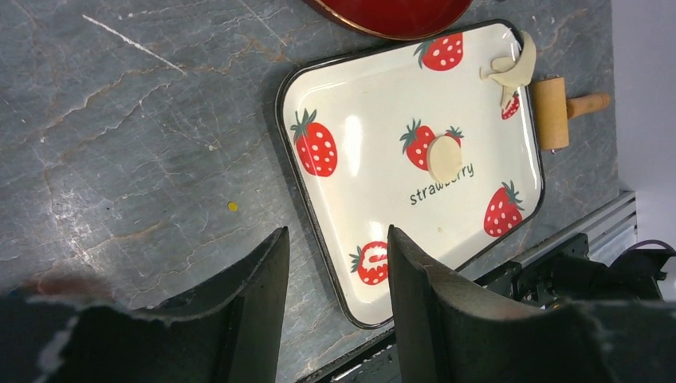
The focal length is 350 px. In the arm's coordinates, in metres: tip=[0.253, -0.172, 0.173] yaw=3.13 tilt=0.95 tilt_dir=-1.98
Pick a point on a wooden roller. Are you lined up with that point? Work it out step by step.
Wooden roller: pixel (557, 109)
Going straight down, the gripper lands at: (245, 209)
Offset right in the picture: about 0.406 m
Offset up in the picture: about 0.121 m
Picture right, in the arm's axes = (cos(yaw), sin(yaw)) = (cos(3.13), sin(3.13)) = (-1.000, 0.012)
Picture up, in the arm's axes = (-sin(yaw), cos(yaw)) = (-0.012, -1.000)
Move = offset right * picture right + offset up * picture up = 0.406 * (-1.000, 0.012) + 0.121 * (-0.012, -1.000) = (-0.407, -0.116) m
New position = tip + move = (0.253, -0.172) + (-0.407, -0.116) = (-0.154, -0.288) m
Distance to move = sqrt((-0.407)^2 + (-0.116)^2) = 0.423 m
Lined up (within 0.02 m)? 0.423 >= 0.02, so no
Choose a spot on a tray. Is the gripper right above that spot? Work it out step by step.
Tray: pixel (367, 104)
Going straight down, the gripper lands at: (245, 209)
Offset right in the picture: about 0.120 m
Offset up in the picture: about 0.100 m
Picture right, in the arm's axes = (cos(yaw), sin(yaw)) = (cos(3.13), sin(3.13)) = (-1.000, 0.012)
Picture up, in the arm's axes = (-sin(yaw), cos(yaw)) = (-0.012, -1.000)
Move = offset right * picture right + offset up * picture up = 0.120 * (-1.000, 0.012) + 0.100 * (-0.012, -1.000) = (-0.121, -0.099) m
New position = tip + move = (0.253, -0.172) + (-0.121, -0.099) = (0.132, -0.271) m
Distance to move = sqrt((-0.121)^2 + (-0.099)^2) = 0.156 m
Lined up (within 0.02 m)? 0.156 >= 0.02, so no
